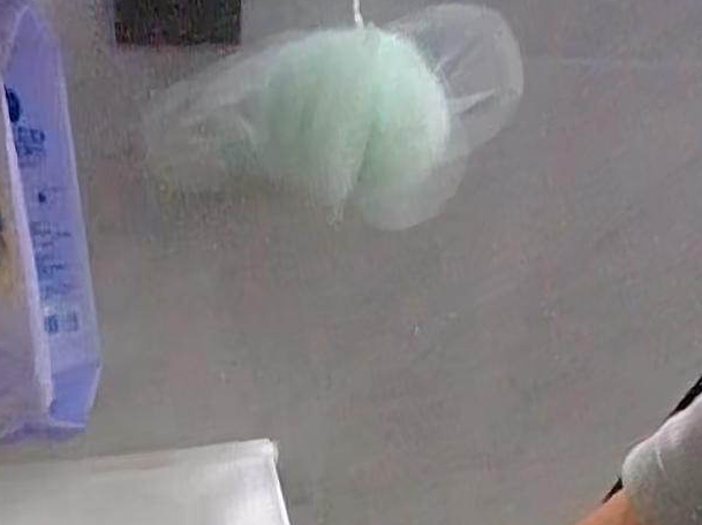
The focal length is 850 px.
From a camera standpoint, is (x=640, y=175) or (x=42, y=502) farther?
(x=640, y=175)

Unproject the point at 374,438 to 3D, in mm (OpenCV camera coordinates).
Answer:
(22, 168, 817)

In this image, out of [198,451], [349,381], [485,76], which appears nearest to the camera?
[485,76]

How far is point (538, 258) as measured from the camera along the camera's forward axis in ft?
2.505

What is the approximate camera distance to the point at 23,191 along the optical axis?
56.0cm

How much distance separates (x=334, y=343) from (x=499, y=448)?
8.84 inches

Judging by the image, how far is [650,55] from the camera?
0.709 meters

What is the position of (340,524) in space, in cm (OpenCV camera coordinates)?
(-1.0, 25.5, 83.5)

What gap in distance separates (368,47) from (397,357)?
32.4 centimetres

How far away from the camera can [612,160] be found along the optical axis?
2.424ft

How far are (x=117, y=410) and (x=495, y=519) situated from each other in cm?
42.0

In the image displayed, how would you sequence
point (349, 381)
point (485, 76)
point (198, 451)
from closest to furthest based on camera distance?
point (485, 76), point (198, 451), point (349, 381)

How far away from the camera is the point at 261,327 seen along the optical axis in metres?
0.719

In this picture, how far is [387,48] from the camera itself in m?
0.564

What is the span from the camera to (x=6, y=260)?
0.583 m

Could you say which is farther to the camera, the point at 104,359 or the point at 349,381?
the point at 349,381

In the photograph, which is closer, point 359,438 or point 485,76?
point 485,76

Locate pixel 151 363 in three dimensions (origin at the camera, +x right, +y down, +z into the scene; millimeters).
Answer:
(-162, 82, 693)

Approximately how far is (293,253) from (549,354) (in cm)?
29.9

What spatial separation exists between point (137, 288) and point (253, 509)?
19.4 centimetres

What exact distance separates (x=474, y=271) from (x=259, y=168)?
24.7cm

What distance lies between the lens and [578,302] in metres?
0.812

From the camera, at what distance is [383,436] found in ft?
2.687
